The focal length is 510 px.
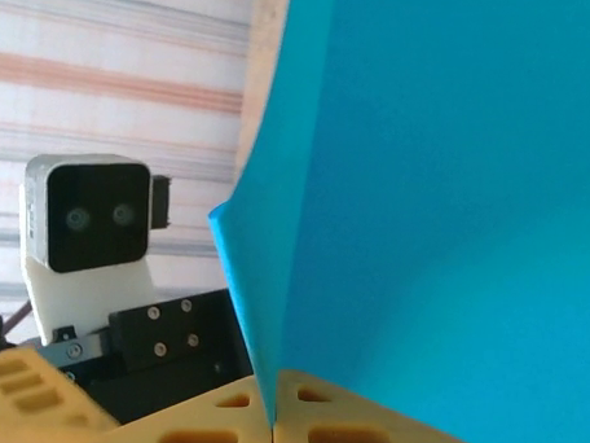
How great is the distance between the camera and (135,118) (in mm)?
699

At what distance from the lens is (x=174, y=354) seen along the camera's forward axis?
0.204 m

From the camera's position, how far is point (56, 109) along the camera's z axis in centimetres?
66.0

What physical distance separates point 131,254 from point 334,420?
0.487 ft

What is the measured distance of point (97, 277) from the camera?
0.199 m

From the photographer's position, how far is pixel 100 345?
19.4cm

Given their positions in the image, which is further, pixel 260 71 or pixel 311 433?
pixel 260 71

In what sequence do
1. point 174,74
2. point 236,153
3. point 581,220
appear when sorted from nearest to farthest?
point 581,220 → point 174,74 → point 236,153

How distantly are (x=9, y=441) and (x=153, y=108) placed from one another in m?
0.646

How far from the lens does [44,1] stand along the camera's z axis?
25.05 inches

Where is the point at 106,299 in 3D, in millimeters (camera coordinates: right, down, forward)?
(-75, 31, 201)

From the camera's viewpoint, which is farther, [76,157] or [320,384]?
[76,157]

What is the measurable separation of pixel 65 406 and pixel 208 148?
0.642 metres

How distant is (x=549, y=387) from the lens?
0.531 ft

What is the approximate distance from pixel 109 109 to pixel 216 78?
158 millimetres

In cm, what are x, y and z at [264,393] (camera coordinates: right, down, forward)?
(-0.5, 2.6, 7.9)

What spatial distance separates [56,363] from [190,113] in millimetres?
585

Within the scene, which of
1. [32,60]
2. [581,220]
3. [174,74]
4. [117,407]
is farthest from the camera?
[174,74]

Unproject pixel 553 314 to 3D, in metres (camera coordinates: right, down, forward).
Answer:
(0.077, 0.028, 0.156)

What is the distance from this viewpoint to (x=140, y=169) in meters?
0.197

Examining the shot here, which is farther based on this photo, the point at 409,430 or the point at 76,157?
the point at 76,157

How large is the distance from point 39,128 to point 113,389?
1.876 ft

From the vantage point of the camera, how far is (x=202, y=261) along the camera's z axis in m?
0.762
